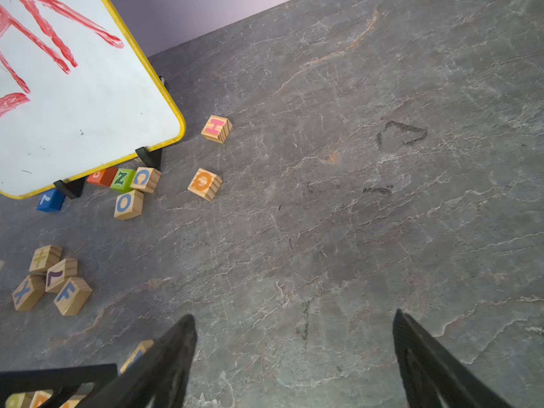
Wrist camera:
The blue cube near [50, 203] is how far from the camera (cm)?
34.5
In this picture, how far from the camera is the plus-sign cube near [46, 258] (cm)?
30.4
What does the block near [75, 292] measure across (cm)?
3.2
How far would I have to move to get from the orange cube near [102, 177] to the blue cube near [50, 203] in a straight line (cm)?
9.6
